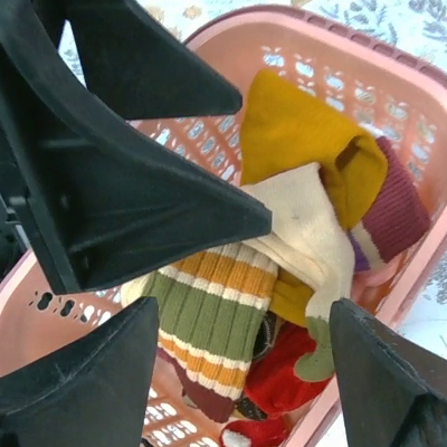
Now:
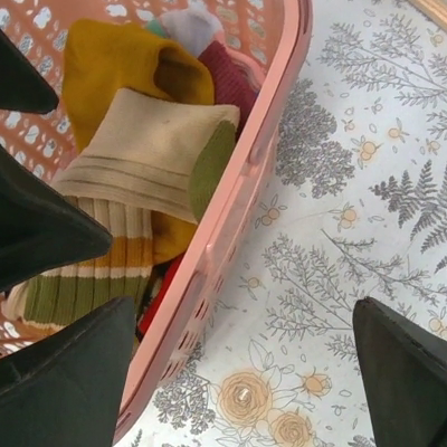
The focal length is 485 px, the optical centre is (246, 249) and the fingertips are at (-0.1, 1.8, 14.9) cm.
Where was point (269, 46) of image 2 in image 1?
[431, 172]
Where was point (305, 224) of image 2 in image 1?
[424, 327]
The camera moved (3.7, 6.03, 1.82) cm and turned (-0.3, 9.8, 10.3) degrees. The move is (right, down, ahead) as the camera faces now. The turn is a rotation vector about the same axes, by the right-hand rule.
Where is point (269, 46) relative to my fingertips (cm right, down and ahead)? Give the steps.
In image 1: (431, 172)
Lens distortion: small
Without the rotation = (431, 172) rotated by (0.3, -9.8, -10.3) degrees = (326, 150)
Shift in y = 150 − 46 = 104 px
Pixels from centre = 150 − 249 = -99 px
Depth = (focal length × move down − pixels from centre × move ahead) ÷ shift = (485 × 6.03 − (-99) × 1.82) ÷ 104 = (2924.55 − (-180.18)) ÷ 104 = 3104.73 ÷ 104 = 29.9 cm
Right of the camera = (x − centre x) × depth ÷ focal length = (269 − 246) × 29.9 ÷ 485 = 1.4 cm
Down from the camera = (y − centre y) × depth ÷ focal length = (46 − 249) × 29.9 ÷ 485 = -12.5 cm
From the fingertips = (right, down, depth) − fingertips = (1.4, -12.5, 29.9) − (-0.1, 1.8, 14.9) = (1.5, -14.3, 15.0) cm
If I closed now, would that point be between the fingertips? no
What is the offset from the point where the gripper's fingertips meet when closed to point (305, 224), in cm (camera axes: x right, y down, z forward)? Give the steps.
In image 1: (424, 327)
Lens distortion: small
Without the rotation = (424, 327) rotated by (0.3, -9.8, -10.3) degrees = (345, 296)
Shift in y = 296 − 224 = 72 px
Pixels from centre = 296 − 249 = 47 px
Depth = (focal length × move down − pixels from centre × move ahead) ÷ shift = (485 × 6.03 − 47 × 1.82) ÷ 72 = (2924.55 − 85.54) ÷ 72 = 2839.01 ÷ 72 = 39.4 cm
Right of the camera = (x − centre x) × depth ÷ focal length = (305 − 246) × 39.4 ÷ 485 = 4.8 cm
Down from the camera = (y − centre y) × depth ÷ focal length = (224 − 249) × 39.4 ÷ 485 = -2.0 cm
From the fingertips = (right, down, depth) − fingertips = (4.8, -2.0, 39.4) − (-0.1, 1.8, 14.9) = (4.9, -3.8, 24.5) cm
If I closed now, would that point be between the fingertips? no
